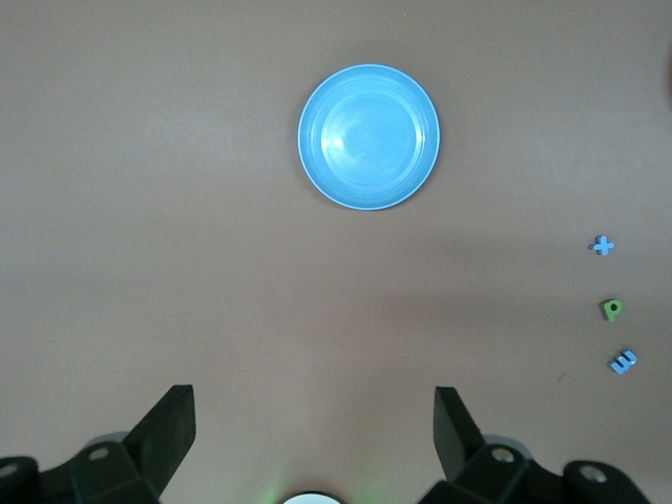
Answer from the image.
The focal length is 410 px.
<question>What would you say the width of the blue plate is? Report lengths in inches.</question>
<answer>approx. 7.8 inches</answer>
<question>Find the depth of the blue plate. Report lengths in inches.</question>
<answer>approx. 23.1 inches</answer>
